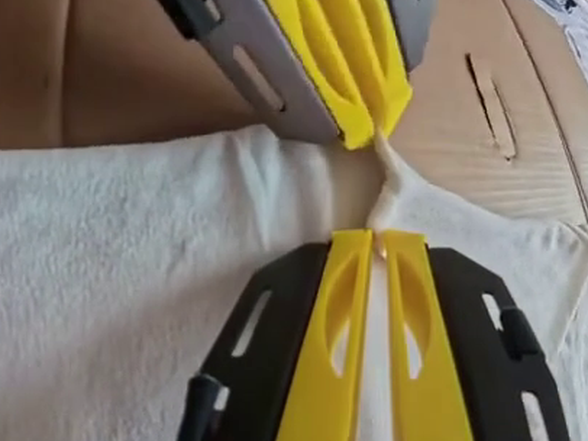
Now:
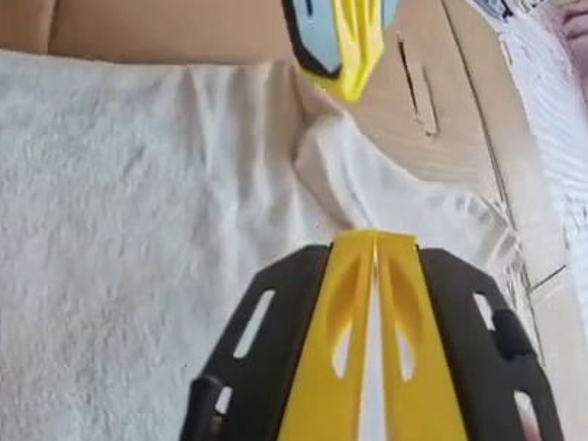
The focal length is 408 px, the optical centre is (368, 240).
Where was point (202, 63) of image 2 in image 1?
[247, 123]
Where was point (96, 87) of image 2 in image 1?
[121, 177]
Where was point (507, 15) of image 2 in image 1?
[570, 5]
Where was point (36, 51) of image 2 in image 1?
[46, 143]
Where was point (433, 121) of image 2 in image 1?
[511, 142]
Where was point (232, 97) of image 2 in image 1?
[285, 163]
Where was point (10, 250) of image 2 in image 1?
[47, 384]
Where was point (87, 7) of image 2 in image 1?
[104, 65]
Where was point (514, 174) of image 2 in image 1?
out of view
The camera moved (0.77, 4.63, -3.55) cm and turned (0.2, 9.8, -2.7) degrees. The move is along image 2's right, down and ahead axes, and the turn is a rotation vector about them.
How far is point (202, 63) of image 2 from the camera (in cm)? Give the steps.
In image 1: (247, 123)
Lens distortion: too large to triangulate
Depth by eye: about 24.4 cm
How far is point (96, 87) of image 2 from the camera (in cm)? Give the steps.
In image 1: (121, 177)
Lens distortion: too large to triangulate
Depth by eye: about 18.0 cm
